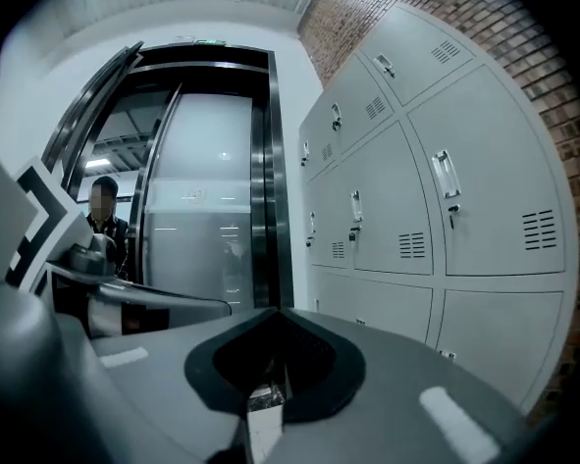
Estimate the camera's range to point (250, 285). Measure in centimeters. A rough figure will do.

87 cm

In terms of distance to the camera, which is greater: point (351, 177) or point (328, 200)?

point (328, 200)

Can you estimate how far point (250, 285) is from point (395, 179)? Measure in centimeters. A rough figure will do.

89 cm

Camera distance of point (395, 179)? Measure in centimeters. A rough figure will do.

35 cm

Please identify which of point (399, 154) and point (206, 131) is nearest the camera.

point (399, 154)

Depth reading at point (246, 208)? Measure in centimeters. A rough figure will do.

94 cm

